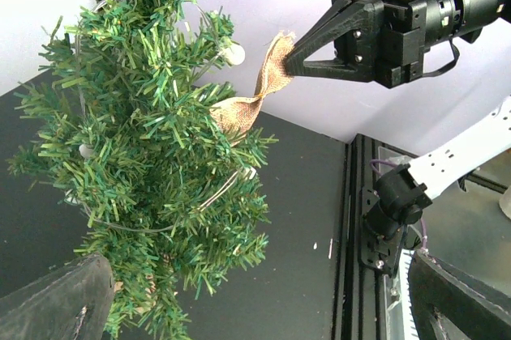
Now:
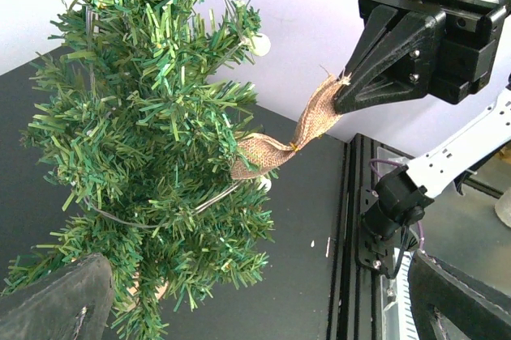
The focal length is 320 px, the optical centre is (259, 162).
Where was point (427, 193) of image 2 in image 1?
[426, 191]
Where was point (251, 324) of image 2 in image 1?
[255, 327]
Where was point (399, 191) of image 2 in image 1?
[398, 188]
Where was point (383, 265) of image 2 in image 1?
[386, 265]
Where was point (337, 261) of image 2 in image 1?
[340, 262]
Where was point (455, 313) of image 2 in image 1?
on the gripper
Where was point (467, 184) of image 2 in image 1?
[471, 181]
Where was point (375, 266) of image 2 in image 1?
[378, 266]
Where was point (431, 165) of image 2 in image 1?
[432, 164]
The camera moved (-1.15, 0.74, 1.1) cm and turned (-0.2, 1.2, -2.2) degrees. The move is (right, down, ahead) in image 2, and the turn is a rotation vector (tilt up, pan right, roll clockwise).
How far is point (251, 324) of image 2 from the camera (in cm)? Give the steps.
Same point in image 1: (255, 327)
Lens distortion: small
Without the rotation = (255, 327) rotated by (0.2, -1.2, 2.2) degrees = (242, 325)
Shift in x = 242 − 251 = -9 px, too small to triangulate
Depth by eye ≈ 43.9 cm
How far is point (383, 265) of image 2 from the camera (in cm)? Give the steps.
Same point in image 1: (386, 265)
Lens distortion: small
Without the rotation = (386, 265) rotated by (0.2, -1.2, 2.2) degrees = (374, 268)
Shift in x = 374 − 383 = -9 px, too small to triangulate
Depth by eye ≈ 56.5 cm
